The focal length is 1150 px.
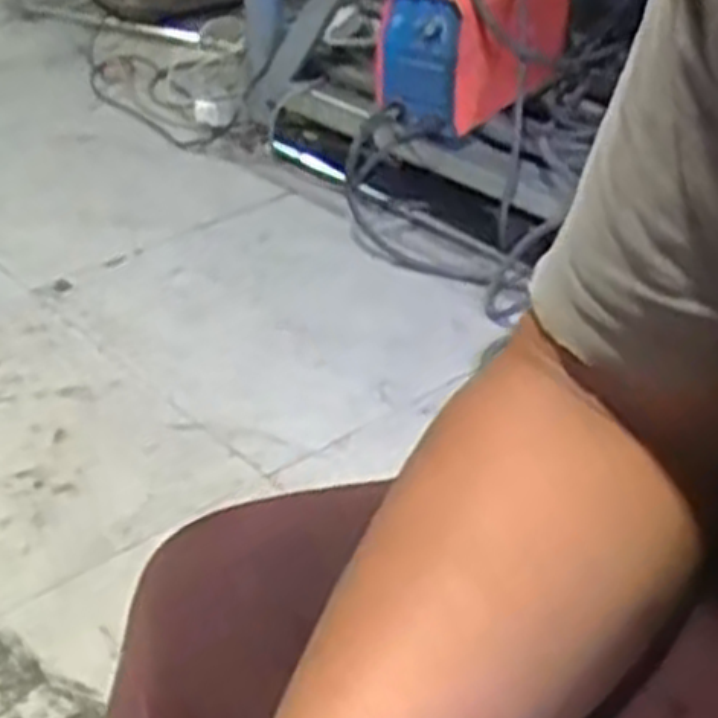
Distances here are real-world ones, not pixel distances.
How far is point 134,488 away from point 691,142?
3.528ft

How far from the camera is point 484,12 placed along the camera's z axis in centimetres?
159.9

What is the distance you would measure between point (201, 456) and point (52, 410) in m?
0.223

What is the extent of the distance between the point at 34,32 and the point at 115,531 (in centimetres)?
155.3

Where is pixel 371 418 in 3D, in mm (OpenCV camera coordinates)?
(15, 74, 1436)

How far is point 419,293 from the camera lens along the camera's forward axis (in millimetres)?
1687

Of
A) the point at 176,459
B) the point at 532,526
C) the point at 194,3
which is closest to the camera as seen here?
the point at 532,526

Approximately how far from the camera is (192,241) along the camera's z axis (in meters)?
1.769

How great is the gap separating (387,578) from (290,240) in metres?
1.463

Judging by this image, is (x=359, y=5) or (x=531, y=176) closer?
(x=531, y=176)

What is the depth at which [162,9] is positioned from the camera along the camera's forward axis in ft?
7.929

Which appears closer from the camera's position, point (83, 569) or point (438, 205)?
point (83, 569)

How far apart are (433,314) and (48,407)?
1.830 feet

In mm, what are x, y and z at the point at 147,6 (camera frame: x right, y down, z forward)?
(-435, -721, 2379)

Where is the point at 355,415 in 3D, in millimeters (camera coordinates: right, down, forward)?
(-4, 71, 1446)

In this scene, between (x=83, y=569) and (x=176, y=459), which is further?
(x=176, y=459)

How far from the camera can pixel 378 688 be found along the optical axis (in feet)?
1.179

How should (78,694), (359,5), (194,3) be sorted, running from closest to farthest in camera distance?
(78,694)
(359,5)
(194,3)

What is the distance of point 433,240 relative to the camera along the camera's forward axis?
175.6 cm

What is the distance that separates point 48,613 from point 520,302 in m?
0.784

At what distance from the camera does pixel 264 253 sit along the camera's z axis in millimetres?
1790

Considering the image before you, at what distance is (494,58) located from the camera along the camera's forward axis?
1.628 meters

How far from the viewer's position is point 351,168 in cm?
170.0
